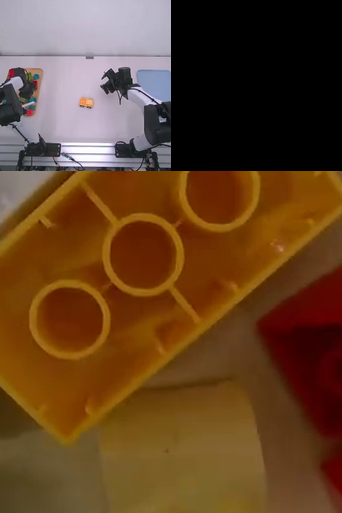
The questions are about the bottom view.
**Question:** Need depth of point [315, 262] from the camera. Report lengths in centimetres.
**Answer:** 10.6 cm

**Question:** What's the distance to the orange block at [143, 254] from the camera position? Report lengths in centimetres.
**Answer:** 8.5 cm

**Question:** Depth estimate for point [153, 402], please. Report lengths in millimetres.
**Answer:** 102 mm

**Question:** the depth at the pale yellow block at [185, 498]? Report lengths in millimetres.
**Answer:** 94 mm

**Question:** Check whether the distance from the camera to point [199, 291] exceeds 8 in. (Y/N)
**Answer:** N

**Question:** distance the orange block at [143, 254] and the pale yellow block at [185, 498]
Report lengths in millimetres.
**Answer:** 48 mm

